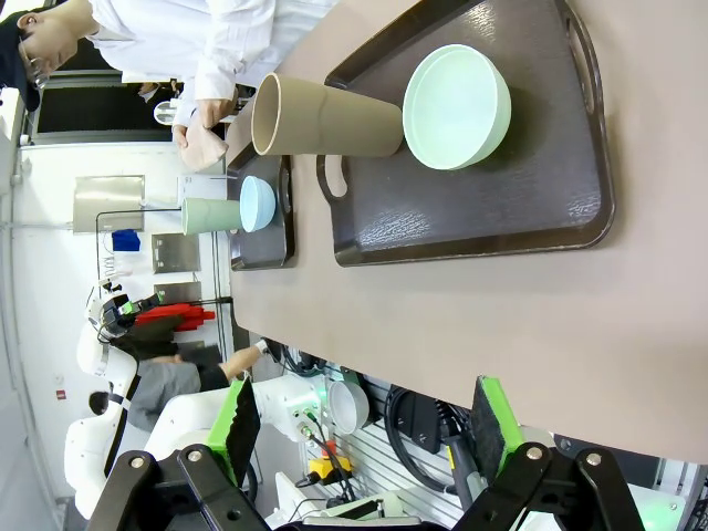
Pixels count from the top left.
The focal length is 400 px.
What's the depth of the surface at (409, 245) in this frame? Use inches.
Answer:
18 in.
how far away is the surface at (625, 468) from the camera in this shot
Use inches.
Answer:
Maybe 14 in.
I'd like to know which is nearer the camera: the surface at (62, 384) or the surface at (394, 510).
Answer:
Looks like the surface at (394, 510).
